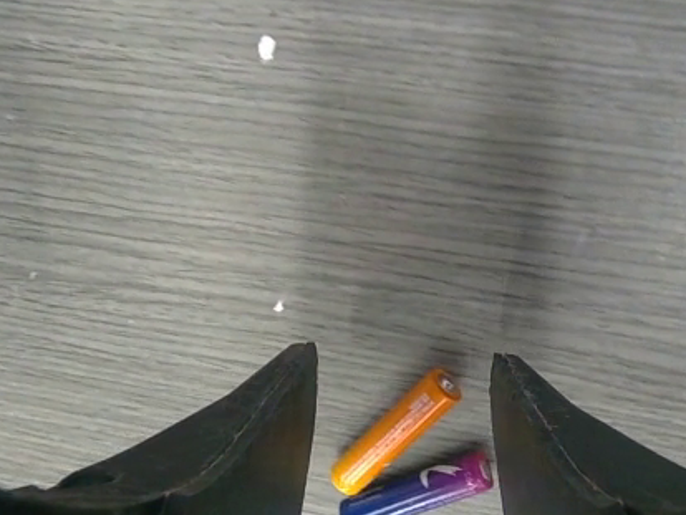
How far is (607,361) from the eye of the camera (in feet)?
0.489

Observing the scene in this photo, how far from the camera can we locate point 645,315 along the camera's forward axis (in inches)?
5.64

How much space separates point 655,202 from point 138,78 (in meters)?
0.121

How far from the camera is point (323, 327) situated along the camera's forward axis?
0.166m

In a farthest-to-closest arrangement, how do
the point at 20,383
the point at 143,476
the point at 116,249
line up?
the point at 20,383
the point at 116,249
the point at 143,476

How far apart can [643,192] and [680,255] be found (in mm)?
17

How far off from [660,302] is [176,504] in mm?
118

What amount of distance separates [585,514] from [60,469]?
18.5cm

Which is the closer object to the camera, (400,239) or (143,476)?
(143,476)

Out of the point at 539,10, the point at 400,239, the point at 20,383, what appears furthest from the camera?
the point at 20,383

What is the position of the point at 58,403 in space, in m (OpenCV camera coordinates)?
(-0.083, 0.043, 0.198)

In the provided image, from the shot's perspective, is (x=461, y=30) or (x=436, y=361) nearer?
(x=461, y=30)

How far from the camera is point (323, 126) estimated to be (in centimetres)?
15.0

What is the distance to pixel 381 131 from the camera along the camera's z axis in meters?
0.147

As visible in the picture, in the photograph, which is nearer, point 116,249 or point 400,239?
point 400,239

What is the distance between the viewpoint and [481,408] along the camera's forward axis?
16.2 centimetres

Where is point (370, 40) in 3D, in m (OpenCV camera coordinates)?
(0.006, -0.046, 0.142)

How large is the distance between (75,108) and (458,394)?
11.7cm

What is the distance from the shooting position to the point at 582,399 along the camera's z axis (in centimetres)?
15.4

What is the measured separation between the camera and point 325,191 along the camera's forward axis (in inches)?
6.10

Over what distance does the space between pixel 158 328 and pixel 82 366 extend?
1.15 inches

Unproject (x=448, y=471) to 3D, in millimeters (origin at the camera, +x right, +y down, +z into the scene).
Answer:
(27, 56, 165)

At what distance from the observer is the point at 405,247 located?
154mm
